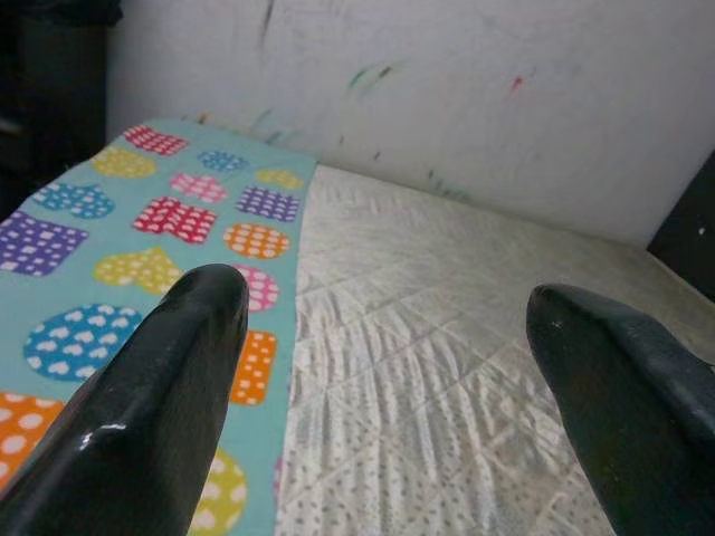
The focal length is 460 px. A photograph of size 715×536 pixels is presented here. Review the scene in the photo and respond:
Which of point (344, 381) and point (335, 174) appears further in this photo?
point (335, 174)

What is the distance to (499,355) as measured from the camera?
798 mm

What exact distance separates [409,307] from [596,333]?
0.773 meters

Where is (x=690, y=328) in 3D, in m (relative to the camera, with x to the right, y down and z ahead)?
(0.843, 0.156, 1.171)

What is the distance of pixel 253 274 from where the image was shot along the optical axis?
2.588 feet

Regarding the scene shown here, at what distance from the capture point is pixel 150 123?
3.855 ft

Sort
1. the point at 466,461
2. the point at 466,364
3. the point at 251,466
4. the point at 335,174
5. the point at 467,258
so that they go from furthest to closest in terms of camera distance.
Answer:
the point at 335,174 → the point at 467,258 → the point at 466,364 → the point at 466,461 → the point at 251,466

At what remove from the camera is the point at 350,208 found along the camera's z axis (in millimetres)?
1159

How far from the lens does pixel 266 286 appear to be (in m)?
0.768

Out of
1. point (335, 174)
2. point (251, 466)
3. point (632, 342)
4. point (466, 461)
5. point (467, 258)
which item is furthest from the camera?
point (335, 174)

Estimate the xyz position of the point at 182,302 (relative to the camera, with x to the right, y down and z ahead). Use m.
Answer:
(-0.032, 0.006, 0.081)

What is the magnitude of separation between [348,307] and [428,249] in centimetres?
37.1

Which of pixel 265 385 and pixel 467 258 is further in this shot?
pixel 467 258

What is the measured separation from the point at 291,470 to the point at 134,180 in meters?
0.697

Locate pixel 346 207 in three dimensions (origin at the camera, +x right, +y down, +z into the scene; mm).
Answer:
(-38, -154, 1158)

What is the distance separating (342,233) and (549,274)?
0.564 m

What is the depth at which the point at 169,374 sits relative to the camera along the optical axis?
0.064 meters

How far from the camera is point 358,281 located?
2.858ft

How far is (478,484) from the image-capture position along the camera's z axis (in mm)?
551

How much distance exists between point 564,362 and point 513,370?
28.99 inches

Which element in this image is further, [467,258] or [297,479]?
[467,258]

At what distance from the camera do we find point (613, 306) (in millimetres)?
80

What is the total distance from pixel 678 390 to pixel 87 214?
2.926 ft
